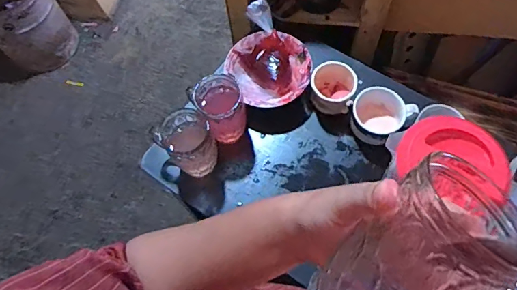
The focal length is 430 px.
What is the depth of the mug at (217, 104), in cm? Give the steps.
Endpoints: (203, 77), (242, 136)
Actual size ≈ 11.6 cm
Apparent size = sqrt((242 - 203)^2 + (136 - 77)^2) = 71 px
Depth = focal length * actual size / apparent size = 430 * 11.6 / 71 = 70.3 cm
